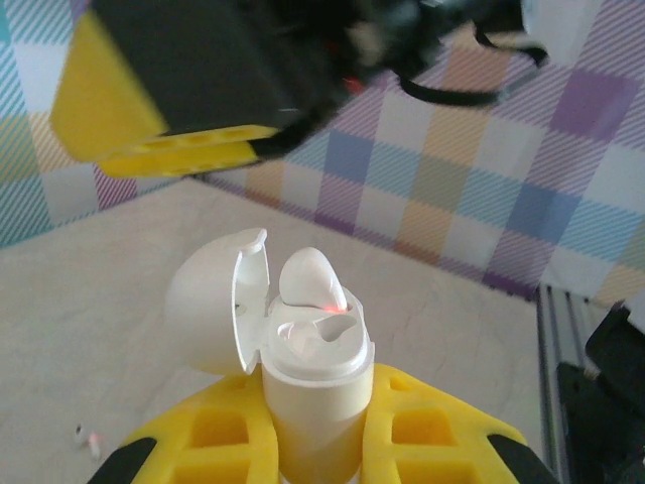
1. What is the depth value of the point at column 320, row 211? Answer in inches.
Roughly 32.6 inches from the viewpoint.
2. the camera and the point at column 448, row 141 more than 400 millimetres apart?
yes
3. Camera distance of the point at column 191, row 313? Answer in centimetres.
About 6.3 centimetres from the camera.
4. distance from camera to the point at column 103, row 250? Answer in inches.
Around 22.6 inches.
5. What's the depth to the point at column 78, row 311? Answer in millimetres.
Maybe 463 millimetres.
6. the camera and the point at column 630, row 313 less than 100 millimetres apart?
no
